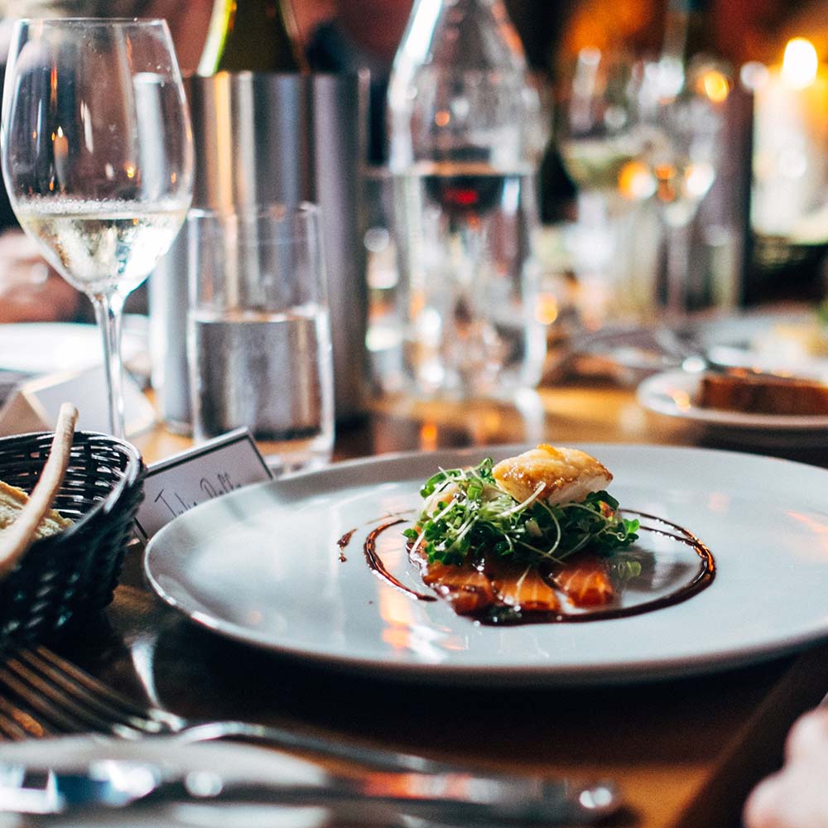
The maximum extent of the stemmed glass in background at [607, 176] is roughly 22 cm.
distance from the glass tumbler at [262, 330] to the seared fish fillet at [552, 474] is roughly 20 cm
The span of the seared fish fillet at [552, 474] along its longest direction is 4 cm.
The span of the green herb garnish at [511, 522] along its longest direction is 8 cm.
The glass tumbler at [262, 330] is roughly 7 cm across.
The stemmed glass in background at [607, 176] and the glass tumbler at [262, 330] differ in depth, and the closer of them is the glass tumbler.
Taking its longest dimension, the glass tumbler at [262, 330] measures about 12 cm.
